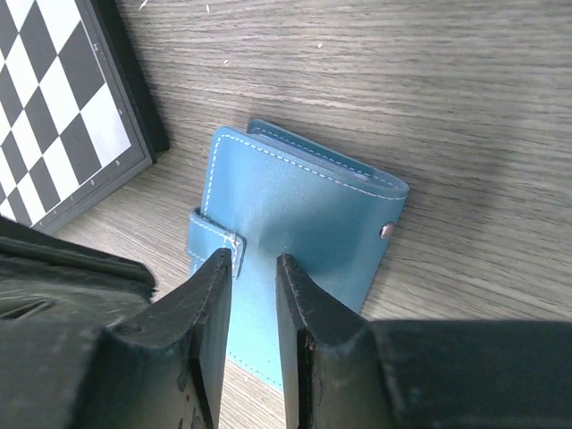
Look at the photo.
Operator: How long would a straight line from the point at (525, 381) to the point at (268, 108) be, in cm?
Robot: 14.7cm
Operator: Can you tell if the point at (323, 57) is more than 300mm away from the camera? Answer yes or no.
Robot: no
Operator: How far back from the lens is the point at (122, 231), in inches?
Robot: 10.3in
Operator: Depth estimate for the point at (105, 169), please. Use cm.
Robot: 21.6cm
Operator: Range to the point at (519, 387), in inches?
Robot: 1.3in
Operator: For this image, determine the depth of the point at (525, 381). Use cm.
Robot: 3.2cm
